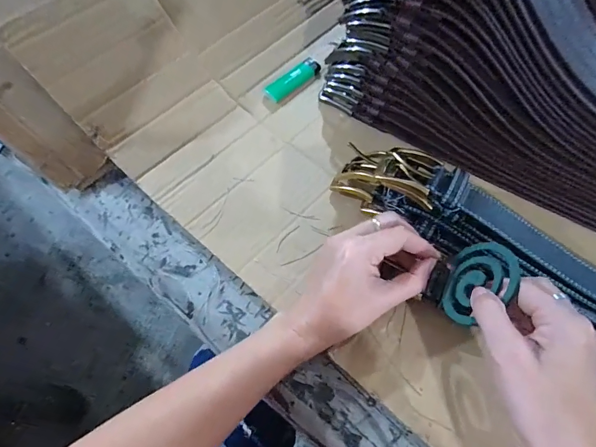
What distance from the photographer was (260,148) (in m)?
0.439

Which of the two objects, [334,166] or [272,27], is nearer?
[334,166]

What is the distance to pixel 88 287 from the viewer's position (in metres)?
1.288

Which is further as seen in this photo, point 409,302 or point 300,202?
point 300,202

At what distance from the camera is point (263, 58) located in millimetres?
490

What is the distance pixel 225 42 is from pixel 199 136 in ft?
0.409

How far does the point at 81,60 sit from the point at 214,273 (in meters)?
0.252

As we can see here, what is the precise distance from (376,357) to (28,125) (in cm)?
40.0

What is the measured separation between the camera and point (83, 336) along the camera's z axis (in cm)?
124.1

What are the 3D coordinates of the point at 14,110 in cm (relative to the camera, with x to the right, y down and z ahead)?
(-27.3, -11.0, 39.8)

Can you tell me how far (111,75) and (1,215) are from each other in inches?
53.22

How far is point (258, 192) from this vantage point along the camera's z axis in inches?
16.10

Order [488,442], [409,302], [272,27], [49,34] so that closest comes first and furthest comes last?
[488,442], [409,302], [49,34], [272,27]

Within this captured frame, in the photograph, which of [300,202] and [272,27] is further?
[272,27]

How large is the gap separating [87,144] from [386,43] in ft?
1.064

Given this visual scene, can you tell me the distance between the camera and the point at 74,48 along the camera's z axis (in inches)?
15.59

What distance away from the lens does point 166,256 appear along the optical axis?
0.385 meters

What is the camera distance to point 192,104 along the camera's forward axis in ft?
1.496

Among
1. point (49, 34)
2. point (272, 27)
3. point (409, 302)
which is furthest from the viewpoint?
point (272, 27)

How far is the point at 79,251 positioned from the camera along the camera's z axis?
134.5 centimetres

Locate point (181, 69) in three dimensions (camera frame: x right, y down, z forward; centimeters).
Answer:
(-13.3, -17.7, 45.1)

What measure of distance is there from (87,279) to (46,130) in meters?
1.027

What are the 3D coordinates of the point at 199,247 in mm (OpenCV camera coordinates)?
(-96, 24, 386)
